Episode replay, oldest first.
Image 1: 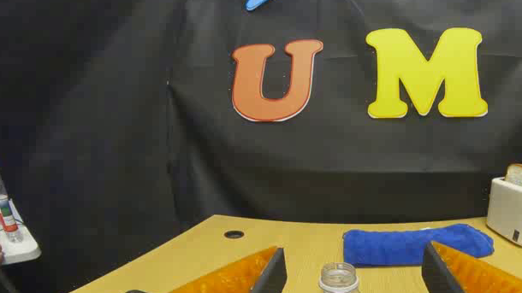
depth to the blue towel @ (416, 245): 18.2 inches
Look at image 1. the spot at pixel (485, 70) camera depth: 19.6 inches
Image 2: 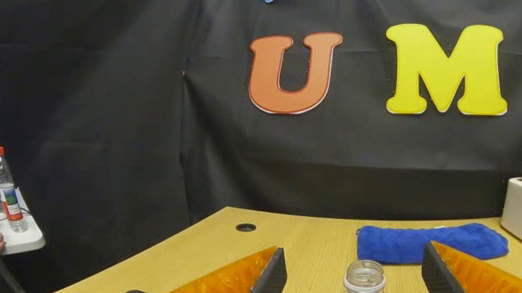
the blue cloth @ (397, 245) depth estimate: 18.2 inches
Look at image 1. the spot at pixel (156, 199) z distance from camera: 33.4 inches
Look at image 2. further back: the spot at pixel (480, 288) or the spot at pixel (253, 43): the spot at pixel (253, 43)
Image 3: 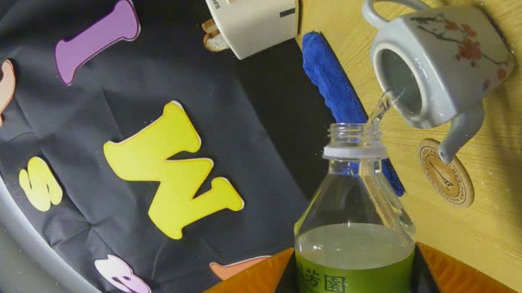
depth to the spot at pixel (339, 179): 4.2 inches
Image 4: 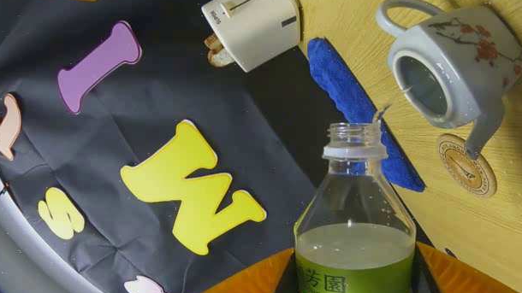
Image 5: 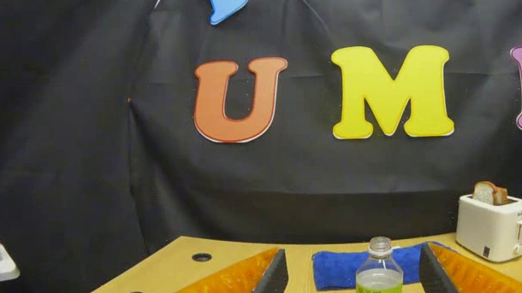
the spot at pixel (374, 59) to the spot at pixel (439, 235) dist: 23.3 inches
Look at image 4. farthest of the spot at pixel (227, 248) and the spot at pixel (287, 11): the spot at pixel (227, 248)
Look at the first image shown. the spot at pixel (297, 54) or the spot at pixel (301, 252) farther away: the spot at pixel (297, 54)
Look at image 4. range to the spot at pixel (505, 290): 2.1 inches
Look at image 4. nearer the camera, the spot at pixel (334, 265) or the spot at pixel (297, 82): the spot at pixel (334, 265)
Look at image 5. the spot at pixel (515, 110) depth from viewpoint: 19.0 inches
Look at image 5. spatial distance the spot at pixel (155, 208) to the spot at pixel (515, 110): 45.2 inches
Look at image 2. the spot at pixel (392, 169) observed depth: 24.0 inches
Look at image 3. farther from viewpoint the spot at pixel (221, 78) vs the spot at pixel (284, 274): the spot at pixel (221, 78)
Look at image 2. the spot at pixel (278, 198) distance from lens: 30.9 inches
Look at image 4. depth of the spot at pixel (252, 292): 3.7 inches
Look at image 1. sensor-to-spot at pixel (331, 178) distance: 27.2 inches
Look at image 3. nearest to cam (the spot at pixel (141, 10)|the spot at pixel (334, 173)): the spot at pixel (334, 173)
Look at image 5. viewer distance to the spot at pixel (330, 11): 26.8 inches
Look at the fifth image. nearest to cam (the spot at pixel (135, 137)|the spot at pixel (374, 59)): the spot at pixel (374, 59)
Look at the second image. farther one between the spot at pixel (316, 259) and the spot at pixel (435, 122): the spot at pixel (435, 122)
